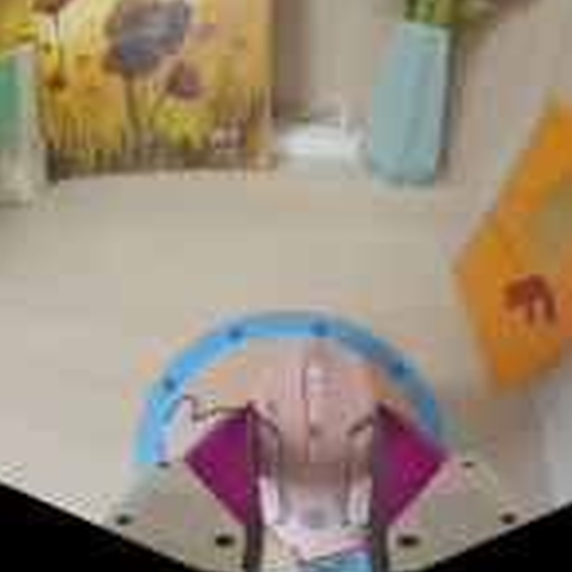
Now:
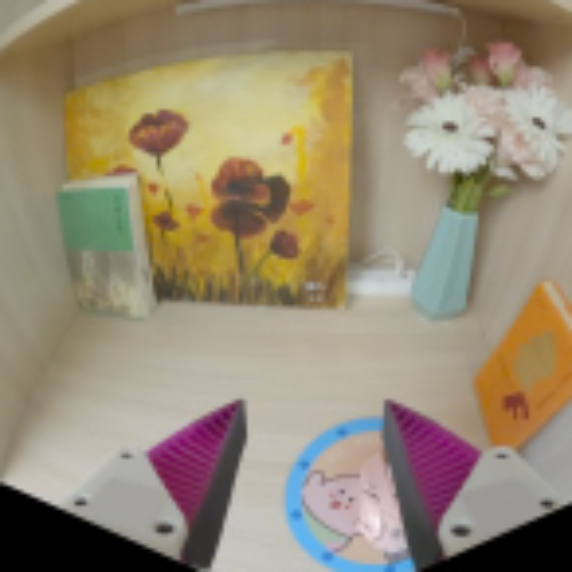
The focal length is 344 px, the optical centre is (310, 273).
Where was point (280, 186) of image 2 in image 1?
[180, 10]
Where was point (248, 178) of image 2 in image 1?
[143, 9]
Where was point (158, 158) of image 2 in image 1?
[56, 16]
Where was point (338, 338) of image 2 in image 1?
[254, 204]
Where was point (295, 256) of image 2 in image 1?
[198, 95]
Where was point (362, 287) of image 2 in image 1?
[292, 145]
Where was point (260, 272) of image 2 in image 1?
[155, 122]
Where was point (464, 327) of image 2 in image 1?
[437, 200]
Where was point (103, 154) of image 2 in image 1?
[9, 32]
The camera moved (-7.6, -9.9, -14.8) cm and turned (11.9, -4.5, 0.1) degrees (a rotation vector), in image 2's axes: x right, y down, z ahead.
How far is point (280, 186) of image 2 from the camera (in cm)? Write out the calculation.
In image 1: (180, 10)
Lens distortion: too large to triangulate
Depth ~ 48.0 cm
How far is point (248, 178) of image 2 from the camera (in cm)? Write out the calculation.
In image 1: (143, 9)
Lens distortion: too large to triangulate
Depth ~ 47.7 cm
